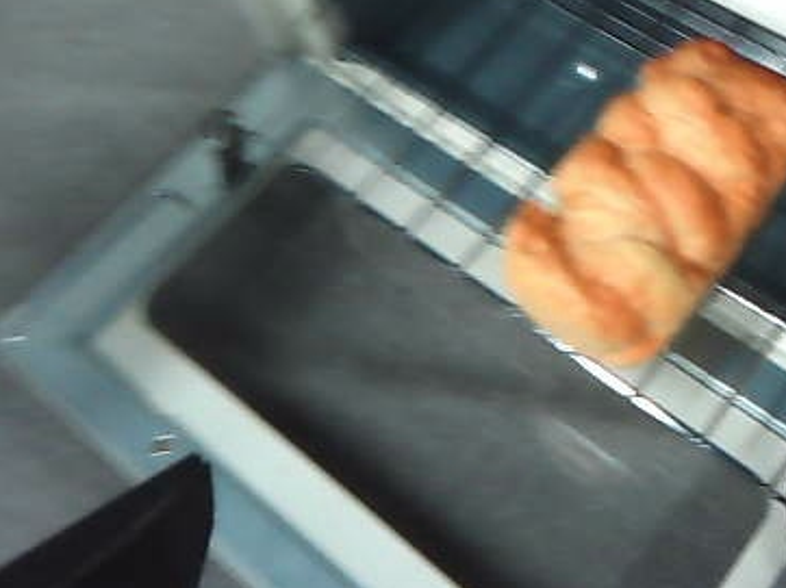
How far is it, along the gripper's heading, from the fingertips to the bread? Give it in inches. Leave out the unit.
6.3
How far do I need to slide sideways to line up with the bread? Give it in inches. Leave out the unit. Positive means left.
-2.1
